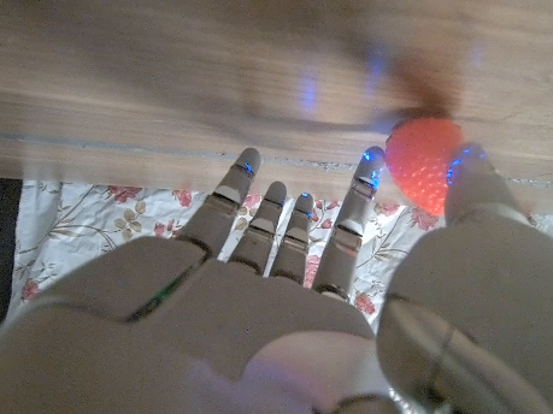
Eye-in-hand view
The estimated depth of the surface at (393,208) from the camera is 522 mm.
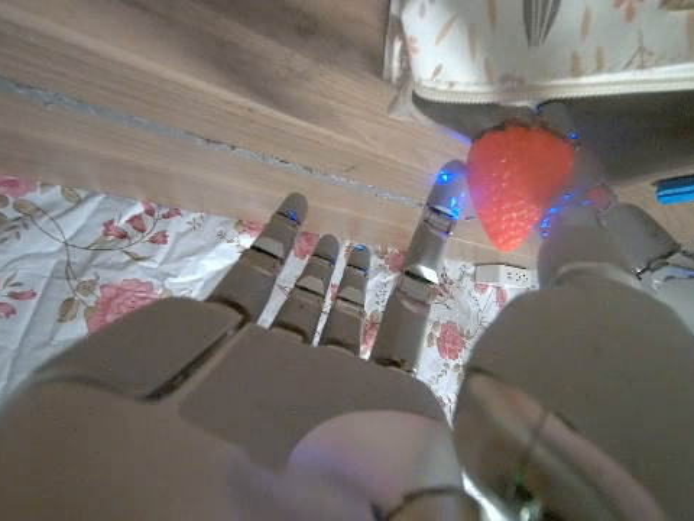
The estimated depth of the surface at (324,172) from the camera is 307 mm.
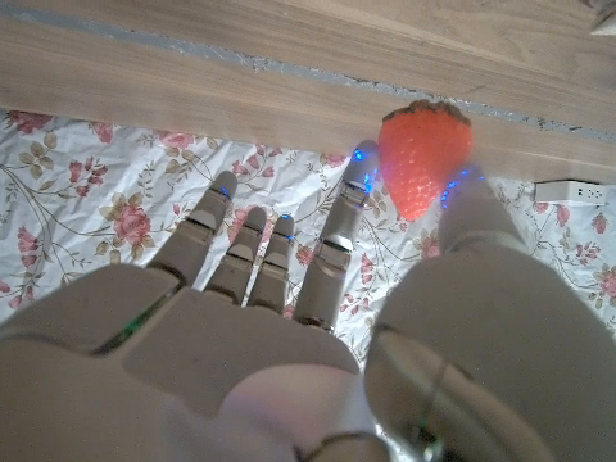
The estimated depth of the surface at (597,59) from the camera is 237 mm.
